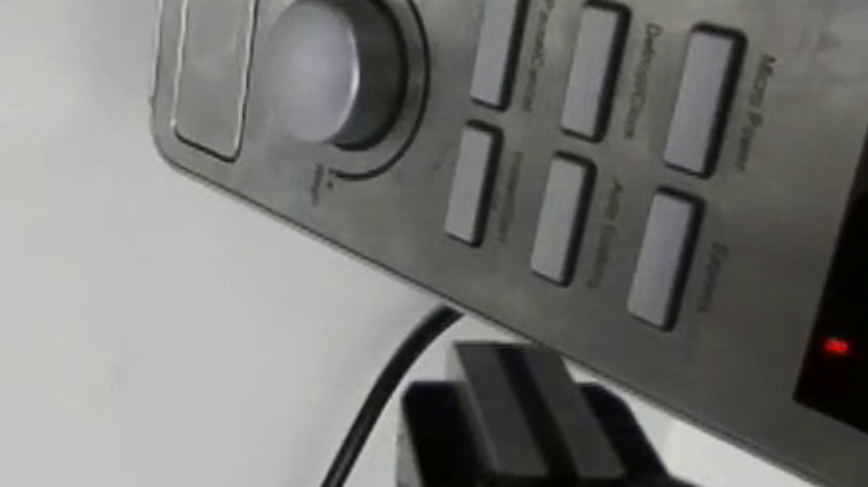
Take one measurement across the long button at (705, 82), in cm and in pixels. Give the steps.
Physical size ≈ 2.2 cm
Edges: (685, 170), (718, 31)
Size in the image = √((718 − 685)² + (170 − 31)²) = 143 px
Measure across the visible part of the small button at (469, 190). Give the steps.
Physical size ≈ 2.2 cm
Edges: (461, 241), (481, 125)
Size in the image = √((481 − 461)² + (241 − 125)²) = 118 px
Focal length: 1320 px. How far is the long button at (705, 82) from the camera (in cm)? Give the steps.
Distance = focal length × physical size ÷ size in the image = 1320 × 2.2 ÷ 143 = 20.3 cm
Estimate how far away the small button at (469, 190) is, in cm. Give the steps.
Distance = focal length × physical size ÷ size in the image = 1320 × 2.2 ÷ 118 = 24.6 cm
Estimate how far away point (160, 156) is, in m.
0.36
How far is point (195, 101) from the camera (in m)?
0.32
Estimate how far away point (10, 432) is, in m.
0.36
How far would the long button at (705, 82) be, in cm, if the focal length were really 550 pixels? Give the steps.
Distance = focal length × physical size ÷ size in the image = 550 × 2.2 ÷ 143 = 8.5 cm
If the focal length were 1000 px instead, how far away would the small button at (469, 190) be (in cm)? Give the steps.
Distance = focal length × physical size ÷ size in the image = 1000 × 2.2 ÷ 118 = 18.6 cm
